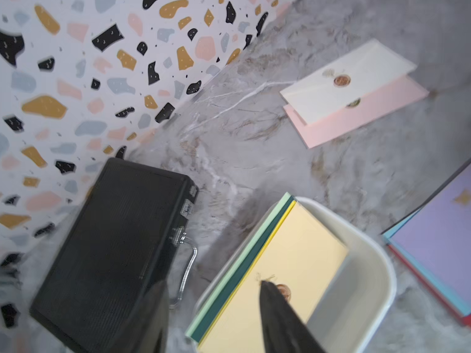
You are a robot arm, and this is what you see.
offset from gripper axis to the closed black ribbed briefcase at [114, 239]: Left: 17 cm and down: 16 cm
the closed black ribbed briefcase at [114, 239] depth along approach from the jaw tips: 21 cm
